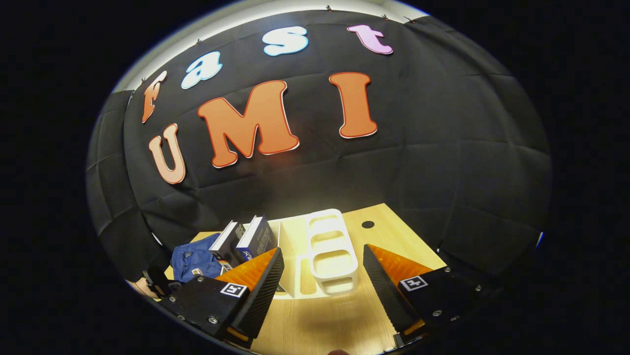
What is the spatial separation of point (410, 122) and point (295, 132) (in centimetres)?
57.3

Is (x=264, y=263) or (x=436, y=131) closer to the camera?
(x=264, y=263)

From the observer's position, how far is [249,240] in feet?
1.005

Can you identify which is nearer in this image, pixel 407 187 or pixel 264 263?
pixel 264 263

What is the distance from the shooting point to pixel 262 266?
0.340 ft

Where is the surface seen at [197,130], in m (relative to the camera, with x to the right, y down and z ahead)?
(-0.495, -0.240, 0.490)

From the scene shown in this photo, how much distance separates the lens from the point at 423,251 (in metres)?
0.388

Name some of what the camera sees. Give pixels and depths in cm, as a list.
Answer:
- bookshelf (330,252): 33.5 cm

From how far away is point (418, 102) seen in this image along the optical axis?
0.593m

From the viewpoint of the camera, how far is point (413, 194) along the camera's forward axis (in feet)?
2.601

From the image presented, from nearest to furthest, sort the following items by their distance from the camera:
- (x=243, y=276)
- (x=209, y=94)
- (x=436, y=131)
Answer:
(x=243, y=276), (x=209, y=94), (x=436, y=131)

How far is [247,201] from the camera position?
0.669m

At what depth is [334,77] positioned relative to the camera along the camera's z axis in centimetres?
51.7

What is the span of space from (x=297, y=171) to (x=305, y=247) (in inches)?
13.47

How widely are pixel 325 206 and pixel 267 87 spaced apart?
64.9cm

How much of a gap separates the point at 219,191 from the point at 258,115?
0.414m

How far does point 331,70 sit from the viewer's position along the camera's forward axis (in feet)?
1.659

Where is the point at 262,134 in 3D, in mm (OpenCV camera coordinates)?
(-206, -204, 561)
